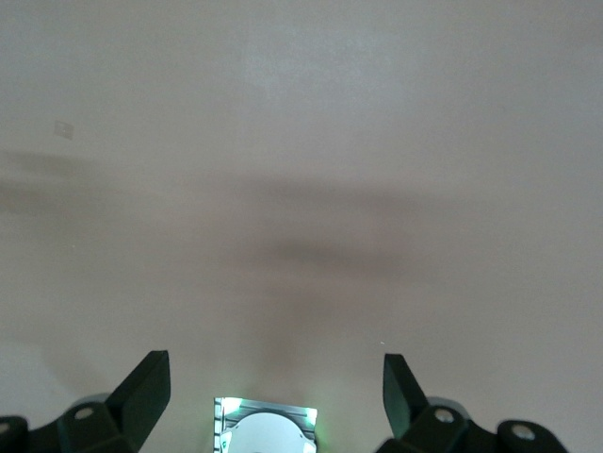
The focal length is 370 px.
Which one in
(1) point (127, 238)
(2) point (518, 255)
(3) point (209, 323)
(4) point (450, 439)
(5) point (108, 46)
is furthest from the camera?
(3) point (209, 323)

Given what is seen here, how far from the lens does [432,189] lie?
55.1 cm

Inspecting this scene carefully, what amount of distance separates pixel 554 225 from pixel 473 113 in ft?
0.711

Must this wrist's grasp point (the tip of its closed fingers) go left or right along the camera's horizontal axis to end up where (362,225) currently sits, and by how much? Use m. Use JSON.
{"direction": "right", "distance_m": 0.103}

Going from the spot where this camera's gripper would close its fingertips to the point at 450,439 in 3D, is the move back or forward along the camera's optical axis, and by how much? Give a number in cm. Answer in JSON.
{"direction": "back", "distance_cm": 6.9}

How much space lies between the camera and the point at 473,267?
584mm

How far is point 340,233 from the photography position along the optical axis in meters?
0.582

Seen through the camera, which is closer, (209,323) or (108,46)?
(108,46)

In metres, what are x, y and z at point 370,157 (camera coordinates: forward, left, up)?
(0.543, -0.100, 0.105)

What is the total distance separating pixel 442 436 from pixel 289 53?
0.512 meters

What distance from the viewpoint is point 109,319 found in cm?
66.3

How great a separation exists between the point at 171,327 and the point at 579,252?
2.268 ft

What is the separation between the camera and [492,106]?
51.0cm

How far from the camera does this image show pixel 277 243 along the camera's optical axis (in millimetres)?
594

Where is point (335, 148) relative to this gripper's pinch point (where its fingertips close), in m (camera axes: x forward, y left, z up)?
(0.379, -0.058, 0.178)

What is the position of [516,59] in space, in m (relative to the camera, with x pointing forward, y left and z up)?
(0.491, -0.289, 0.228)

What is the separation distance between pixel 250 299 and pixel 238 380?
0.576 feet

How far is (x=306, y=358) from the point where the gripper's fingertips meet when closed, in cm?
52.4

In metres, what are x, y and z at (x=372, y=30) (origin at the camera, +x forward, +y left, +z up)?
(0.492, -0.093, 0.268)

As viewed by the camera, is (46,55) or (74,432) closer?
(74,432)

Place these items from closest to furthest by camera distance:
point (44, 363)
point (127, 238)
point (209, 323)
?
point (127, 238) < point (209, 323) < point (44, 363)

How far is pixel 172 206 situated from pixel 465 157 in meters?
0.458

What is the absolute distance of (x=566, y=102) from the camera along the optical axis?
1.647 feet

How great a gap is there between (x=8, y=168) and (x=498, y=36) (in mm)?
765

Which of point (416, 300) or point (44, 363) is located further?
point (44, 363)

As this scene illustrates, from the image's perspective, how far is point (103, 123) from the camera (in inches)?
21.85

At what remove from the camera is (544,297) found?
0.591 metres
